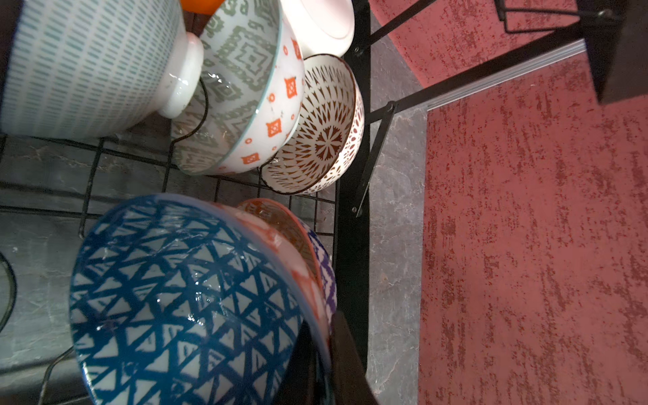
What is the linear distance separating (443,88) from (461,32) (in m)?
0.403

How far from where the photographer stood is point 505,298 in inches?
16.33

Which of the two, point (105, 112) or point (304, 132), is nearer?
point (105, 112)

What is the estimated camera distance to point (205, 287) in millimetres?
129

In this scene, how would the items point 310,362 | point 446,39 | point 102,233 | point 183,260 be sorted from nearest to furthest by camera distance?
1. point 310,362
2. point 102,233
3. point 183,260
4. point 446,39

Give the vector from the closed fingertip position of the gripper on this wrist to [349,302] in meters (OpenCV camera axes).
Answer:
(0.032, 0.053, 0.144)

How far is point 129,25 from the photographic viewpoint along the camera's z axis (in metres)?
0.086

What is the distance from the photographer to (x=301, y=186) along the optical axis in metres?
0.199

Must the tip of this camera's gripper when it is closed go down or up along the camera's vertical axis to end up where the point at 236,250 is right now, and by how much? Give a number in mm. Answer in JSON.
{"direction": "up", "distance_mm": 24}

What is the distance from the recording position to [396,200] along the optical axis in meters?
0.425

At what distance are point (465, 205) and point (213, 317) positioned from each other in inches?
21.48

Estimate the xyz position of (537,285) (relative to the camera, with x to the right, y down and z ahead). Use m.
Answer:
(0.374, 0.143, 0.392)

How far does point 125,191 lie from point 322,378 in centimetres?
17.5

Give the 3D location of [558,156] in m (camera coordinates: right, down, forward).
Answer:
(0.443, -0.070, 0.422)

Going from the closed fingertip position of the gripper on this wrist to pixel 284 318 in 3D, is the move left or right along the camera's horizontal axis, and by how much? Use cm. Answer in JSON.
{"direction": "left", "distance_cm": 1.8}

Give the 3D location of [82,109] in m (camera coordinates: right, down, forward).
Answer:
(-0.095, -0.033, 0.091)

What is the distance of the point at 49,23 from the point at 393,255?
1.372 ft

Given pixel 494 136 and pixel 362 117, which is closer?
pixel 362 117

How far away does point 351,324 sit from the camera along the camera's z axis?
0.764 feet

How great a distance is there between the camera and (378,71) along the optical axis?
42.6 centimetres

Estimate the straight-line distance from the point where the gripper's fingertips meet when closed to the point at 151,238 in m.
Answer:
0.084

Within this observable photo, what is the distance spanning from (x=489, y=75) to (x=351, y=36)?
13.4cm

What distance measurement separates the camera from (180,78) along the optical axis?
12.0 cm

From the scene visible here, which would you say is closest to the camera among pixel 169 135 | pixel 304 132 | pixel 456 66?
pixel 169 135

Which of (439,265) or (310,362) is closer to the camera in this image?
(310,362)

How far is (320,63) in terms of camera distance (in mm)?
194
